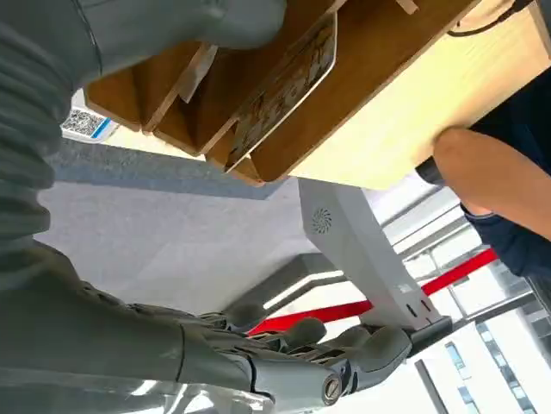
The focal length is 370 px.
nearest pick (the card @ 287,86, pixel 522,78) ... The card @ 287,86
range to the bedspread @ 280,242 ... Not in this picture
